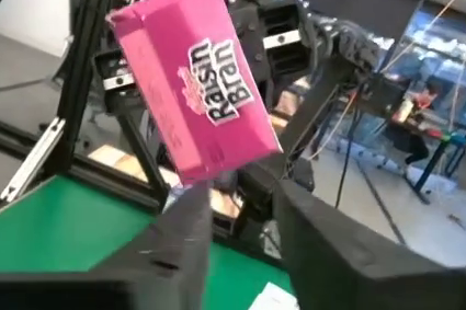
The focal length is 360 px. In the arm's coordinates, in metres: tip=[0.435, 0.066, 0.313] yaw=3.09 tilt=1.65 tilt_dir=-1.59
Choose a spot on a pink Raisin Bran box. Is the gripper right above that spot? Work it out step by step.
Pink Raisin Bran box: pixel (173, 29)
Going straight down, the gripper lands: below the picture
Gap right in the picture ≈ -0.042 m
Gap up in the picture ≈ 0.030 m
Picture right, in the arm's axes = (cos(yaw), sin(yaw)) = (cos(3.09), sin(3.09)) = (-0.999, 0.052)
Picture up, in the arm's axes = (-sin(yaw), cos(yaw)) = (-0.052, -0.999)
Move = gap right * picture right + gap up * picture up = -0.042 * (-0.999, 0.052) + 0.030 * (-0.052, -0.999) = (0.040, -0.032) m
Target = tip + move = (0.435, 0.066) + (0.040, -0.032) = (0.475, 0.034) m
Distance to move = sqrt(0.040^2 + (-0.032)^2) = 0.051 m
Lined up (within 0.02 m)? 0.051 >= 0.02, so no
